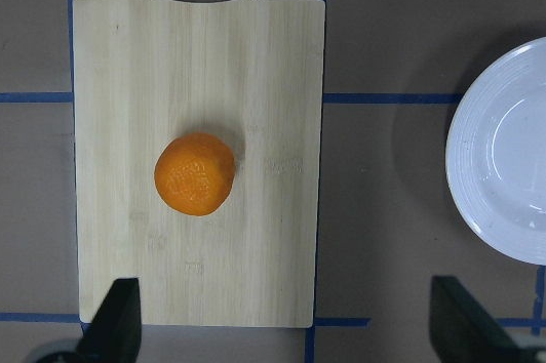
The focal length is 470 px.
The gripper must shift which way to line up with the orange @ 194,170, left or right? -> left
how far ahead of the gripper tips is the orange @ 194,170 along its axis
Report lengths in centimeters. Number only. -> 24.5
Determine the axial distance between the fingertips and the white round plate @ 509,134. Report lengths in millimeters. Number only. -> 310
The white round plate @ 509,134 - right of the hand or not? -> Yes.
